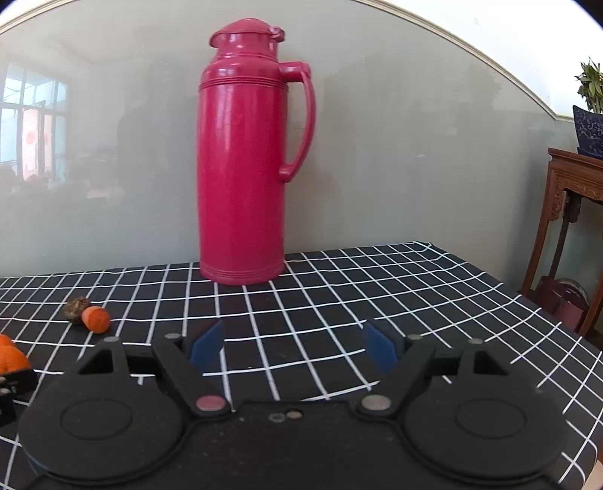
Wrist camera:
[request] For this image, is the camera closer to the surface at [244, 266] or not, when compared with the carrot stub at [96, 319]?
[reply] No.
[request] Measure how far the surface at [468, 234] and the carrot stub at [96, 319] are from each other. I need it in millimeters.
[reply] Straight line: 846 mm.
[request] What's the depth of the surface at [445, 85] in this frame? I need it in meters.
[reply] Roughly 0.516 m.
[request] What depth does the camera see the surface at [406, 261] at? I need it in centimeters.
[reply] The camera is 49.9 cm from the surface at [406, 261].
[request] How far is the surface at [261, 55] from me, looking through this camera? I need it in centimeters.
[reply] 30.4 cm from the camera.
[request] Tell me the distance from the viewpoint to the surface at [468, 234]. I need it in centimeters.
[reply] 68.9 cm, roughly.
